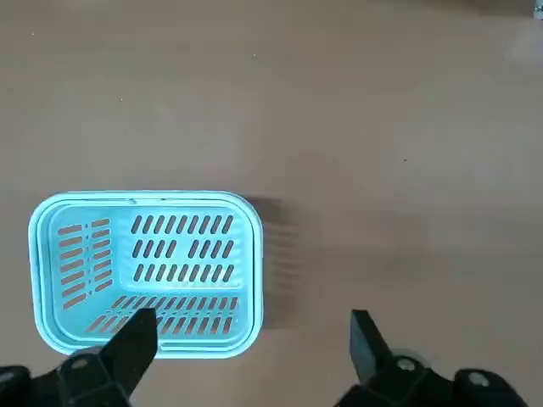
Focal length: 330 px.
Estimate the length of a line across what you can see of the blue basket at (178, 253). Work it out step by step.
Physical size ≈ 32.3 cm
Opposite edges: (31, 275), (261, 275)
Size in the image = 261 − 31 = 230 px
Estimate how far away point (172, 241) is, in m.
0.628
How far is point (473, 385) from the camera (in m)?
0.086
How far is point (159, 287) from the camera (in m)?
0.635
